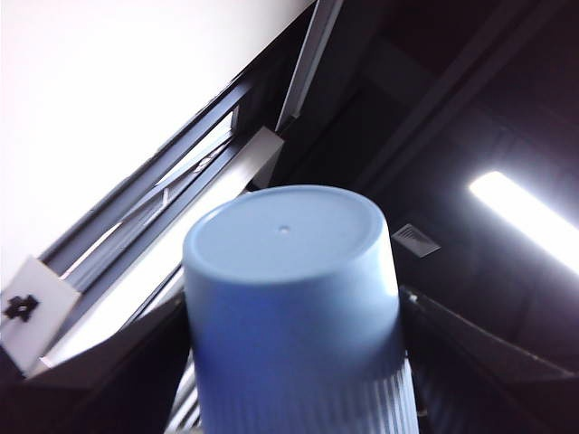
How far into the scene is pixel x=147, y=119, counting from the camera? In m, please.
Approximately 1.39 m.
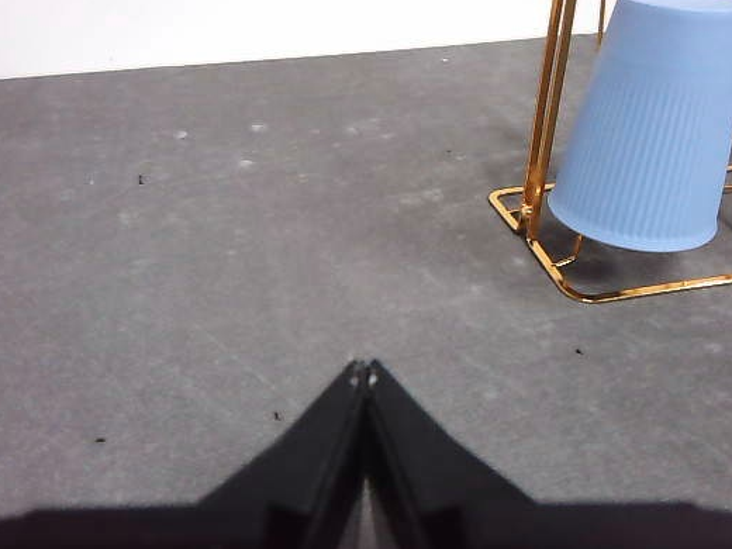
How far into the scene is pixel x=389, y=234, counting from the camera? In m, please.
Approximately 0.41 m.
